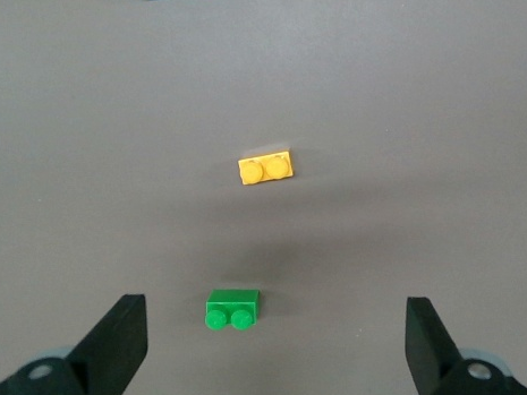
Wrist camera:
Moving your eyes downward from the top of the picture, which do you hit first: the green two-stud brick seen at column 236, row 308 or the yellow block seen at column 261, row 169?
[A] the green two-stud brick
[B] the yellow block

[B] the yellow block

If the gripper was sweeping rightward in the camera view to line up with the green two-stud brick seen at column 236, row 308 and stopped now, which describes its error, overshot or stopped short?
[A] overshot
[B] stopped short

[A] overshot

